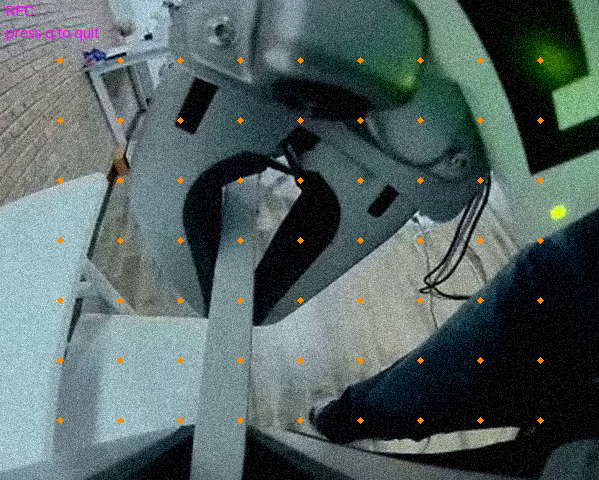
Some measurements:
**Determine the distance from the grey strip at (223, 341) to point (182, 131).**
75 mm

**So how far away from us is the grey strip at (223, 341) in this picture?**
88 mm

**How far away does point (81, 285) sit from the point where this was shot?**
392 mm

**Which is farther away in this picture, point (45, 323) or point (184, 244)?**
point (45, 323)

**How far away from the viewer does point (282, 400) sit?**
762 mm

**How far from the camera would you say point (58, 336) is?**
136 mm

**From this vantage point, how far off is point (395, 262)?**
1283 mm

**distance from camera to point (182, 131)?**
67 mm

